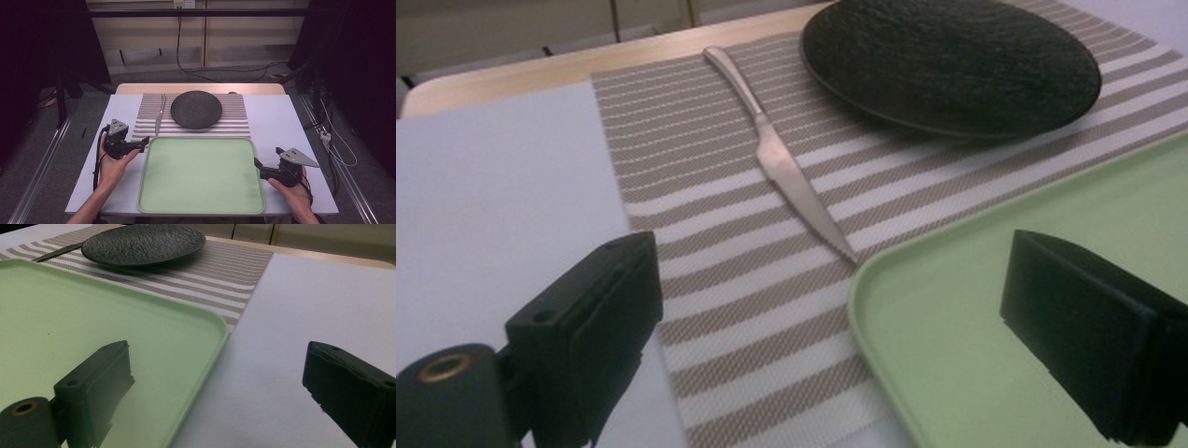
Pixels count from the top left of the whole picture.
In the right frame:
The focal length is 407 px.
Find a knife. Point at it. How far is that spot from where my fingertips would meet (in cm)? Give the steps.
Where the fingertips would meet: at (826, 251), depth ≈ 11.4 cm
Knife: at (782, 159), depth ≈ 24.4 cm
Ahead = object depth − fingertip depth = 24.4 − 11.4 = 13.0 cm
Right of the fingertips ≈ -1.6 cm
Down from the fingertips ≈ -4.6 cm
Total distance = √(ahead² + right² + down²) = √(13.0² + (-1.6)² + (-4.6)²) = 13.9 cm
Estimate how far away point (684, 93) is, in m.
0.297
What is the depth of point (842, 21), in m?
0.328
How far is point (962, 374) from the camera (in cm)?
16.4
